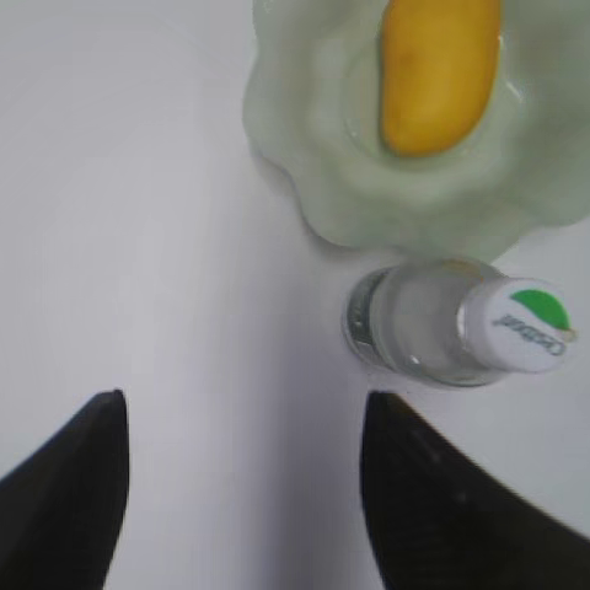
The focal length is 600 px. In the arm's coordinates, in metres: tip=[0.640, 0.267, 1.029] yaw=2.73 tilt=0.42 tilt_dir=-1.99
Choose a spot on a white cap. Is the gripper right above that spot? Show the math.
White cap: pixel (515, 320)
Spot straight below the gripper: (233, 356)
Offset right in the image ≈ 0.088 m
Offset up in the image ≈ 0.026 m
Image right, in the arm's axes = (cos(yaw), sin(yaw)) = (cos(2.73), sin(2.73)) = (-0.916, 0.400)
Image up, in the arm's axes = (-sin(yaw), cos(yaw)) = (-0.400, -0.916)
Move = offset right * image right + offset up * image up = 0.088 * (-0.916, 0.400) + 0.026 * (-0.400, -0.916) = (-0.091, 0.011) m
Target = tip + move = (0.640, 0.267) + (-0.091, 0.011) = (0.549, 0.278) m
Distance to move = sqrt((-0.091)^2 + 0.011^2) = 0.092 m
Lined up (within 0.02 m)? 0.092 >= 0.02, so no
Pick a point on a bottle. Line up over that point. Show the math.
Bottle: pixel (444, 322)
Spot straight below the gripper: (233, 356)
Offset right in the image ≈ 0.079 m
Offset up in the image ≈ 0.024 m
Image right, in the arm's axes = (cos(yaw), sin(yaw)) = (cos(2.73), sin(2.73)) = (-0.916, 0.400)
Image up, in the arm's axes = (-sin(yaw), cos(yaw)) = (-0.400, -0.916)
Move = offset right * image right + offset up * image up = 0.079 * (-0.916, 0.400) + 0.024 * (-0.400, -0.916) = (-0.082, 0.010) m
Target = tip + move = (0.640, 0.267) + (-0.082, 0.010) = (0.558, 0.277) m
Distance to move = sqrt((-0.082)^2 + 0.010^2) = 0.083 m
Lined up already (within 0.02 m)? 0.083 >= 0.02, so no
